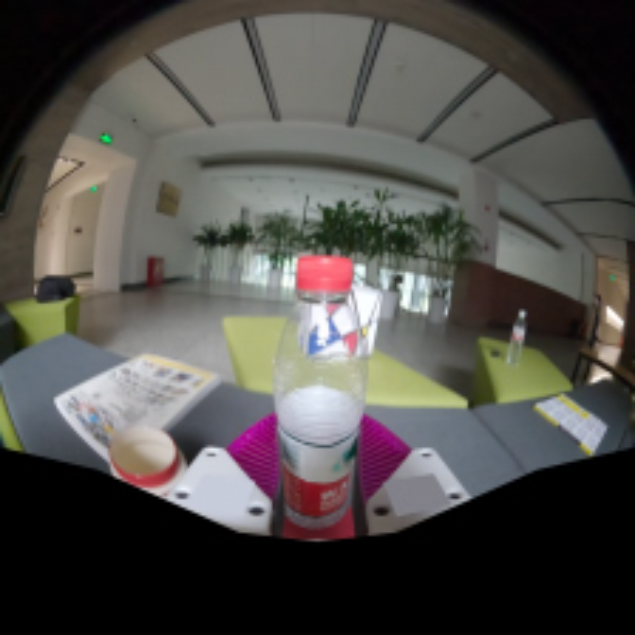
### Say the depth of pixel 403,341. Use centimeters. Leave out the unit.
253.9

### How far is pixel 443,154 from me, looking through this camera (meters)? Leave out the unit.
3.201

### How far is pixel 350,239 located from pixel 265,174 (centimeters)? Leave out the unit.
376.5

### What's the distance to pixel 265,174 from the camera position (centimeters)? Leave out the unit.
555.2

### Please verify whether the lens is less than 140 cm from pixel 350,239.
No.

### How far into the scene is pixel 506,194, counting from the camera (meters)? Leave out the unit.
3.776

